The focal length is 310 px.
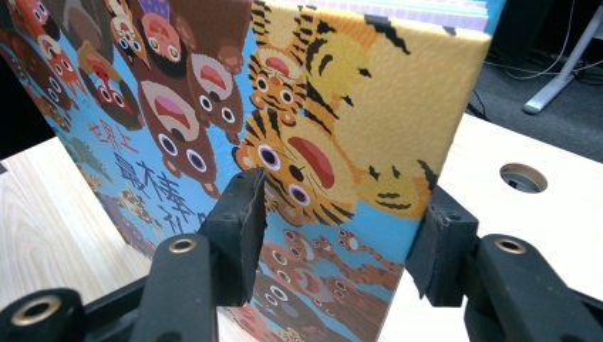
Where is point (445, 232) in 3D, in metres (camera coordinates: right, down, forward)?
(0.032, 0.014, 0.067)

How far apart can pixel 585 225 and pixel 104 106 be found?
432 mm

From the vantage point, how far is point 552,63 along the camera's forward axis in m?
1.732

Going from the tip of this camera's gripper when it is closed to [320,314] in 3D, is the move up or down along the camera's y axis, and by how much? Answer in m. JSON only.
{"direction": "down", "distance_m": 0.059}

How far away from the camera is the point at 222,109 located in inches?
3.48

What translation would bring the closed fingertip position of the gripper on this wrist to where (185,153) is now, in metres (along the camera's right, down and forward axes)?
(-0.054, -0.013, 0.009)

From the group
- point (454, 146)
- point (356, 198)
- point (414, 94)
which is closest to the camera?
point (414, 94)

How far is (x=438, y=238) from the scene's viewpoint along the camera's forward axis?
0.226 feet

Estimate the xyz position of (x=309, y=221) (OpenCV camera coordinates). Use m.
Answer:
(0.003, 0.016, 0.095)

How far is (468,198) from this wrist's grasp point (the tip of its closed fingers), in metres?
0.296

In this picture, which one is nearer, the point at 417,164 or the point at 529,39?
the point at 417,164

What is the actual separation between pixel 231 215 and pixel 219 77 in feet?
0.125

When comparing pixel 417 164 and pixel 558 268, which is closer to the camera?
pixel 417 164

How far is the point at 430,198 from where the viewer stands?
6.9cm

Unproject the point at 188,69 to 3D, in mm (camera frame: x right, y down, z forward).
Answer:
(-32, -29, 87)

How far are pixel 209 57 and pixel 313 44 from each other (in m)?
0.032

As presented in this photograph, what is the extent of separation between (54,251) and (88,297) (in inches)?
3.14

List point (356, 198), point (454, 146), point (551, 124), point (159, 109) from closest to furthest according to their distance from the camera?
1. point (356, 198)
2. point (159, 109)
3. point (454, 146)
4. point (551, 124)

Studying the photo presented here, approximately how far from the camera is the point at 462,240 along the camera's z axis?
68 millimetres

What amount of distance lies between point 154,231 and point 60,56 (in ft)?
0.444

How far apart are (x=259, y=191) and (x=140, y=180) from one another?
134mm

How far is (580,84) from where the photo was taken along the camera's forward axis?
164.2cm

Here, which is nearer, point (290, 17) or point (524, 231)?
point (290, 17)

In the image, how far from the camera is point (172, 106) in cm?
10.3

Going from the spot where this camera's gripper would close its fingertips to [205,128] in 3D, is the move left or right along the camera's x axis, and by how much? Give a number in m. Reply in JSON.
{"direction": "left", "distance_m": 0.039}

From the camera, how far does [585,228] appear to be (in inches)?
12.37

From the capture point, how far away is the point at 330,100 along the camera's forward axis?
0.066m
